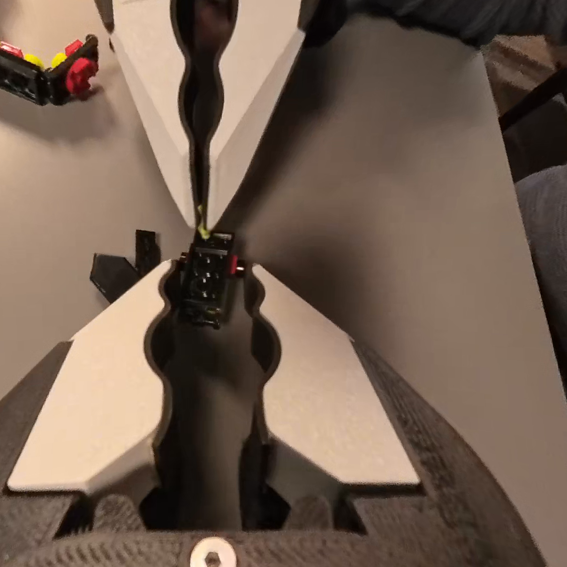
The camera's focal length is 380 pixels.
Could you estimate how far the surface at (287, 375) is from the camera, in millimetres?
86 millimetres

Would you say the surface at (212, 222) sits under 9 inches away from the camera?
Yes

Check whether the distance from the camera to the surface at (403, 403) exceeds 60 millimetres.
Yes

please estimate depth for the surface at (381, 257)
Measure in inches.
8.4 inches

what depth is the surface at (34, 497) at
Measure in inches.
2.1 inches

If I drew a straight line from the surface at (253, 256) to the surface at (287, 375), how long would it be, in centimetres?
9.7 centimetres

